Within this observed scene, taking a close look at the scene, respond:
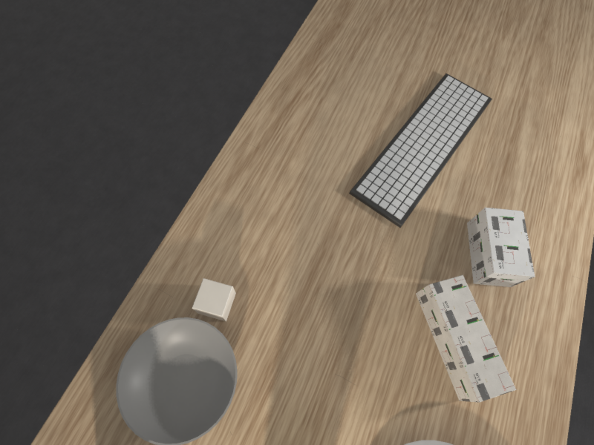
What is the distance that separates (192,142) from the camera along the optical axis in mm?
1602

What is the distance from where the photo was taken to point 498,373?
0.607 meters

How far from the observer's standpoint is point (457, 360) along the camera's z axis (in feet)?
2.060

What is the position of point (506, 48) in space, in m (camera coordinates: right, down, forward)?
(0.564, -0.468, 1.010)

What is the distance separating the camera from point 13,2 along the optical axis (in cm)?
189.0

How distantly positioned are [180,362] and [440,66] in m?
0.923

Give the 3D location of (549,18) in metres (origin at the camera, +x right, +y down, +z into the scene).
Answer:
(0.717, -0.578, 1.065)

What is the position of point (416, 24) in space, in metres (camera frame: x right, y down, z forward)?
(0.329, -0.543, 1.032)

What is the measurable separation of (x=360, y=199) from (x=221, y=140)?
3.226ft

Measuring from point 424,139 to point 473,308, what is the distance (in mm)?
399

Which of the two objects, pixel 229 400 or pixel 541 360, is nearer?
pixel 229 400

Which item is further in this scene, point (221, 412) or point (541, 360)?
point (541, 360)

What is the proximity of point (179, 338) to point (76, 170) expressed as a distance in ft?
3.862

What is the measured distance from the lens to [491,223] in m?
0.710

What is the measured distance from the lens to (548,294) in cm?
74.0

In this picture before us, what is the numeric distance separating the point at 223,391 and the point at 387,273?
370 millimetres

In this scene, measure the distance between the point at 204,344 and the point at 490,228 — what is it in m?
0.566

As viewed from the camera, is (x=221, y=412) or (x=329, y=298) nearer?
(x=221, y=412)

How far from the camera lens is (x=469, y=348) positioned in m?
0.621

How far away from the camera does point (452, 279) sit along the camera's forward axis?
0.668 meters

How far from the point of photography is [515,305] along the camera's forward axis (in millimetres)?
728
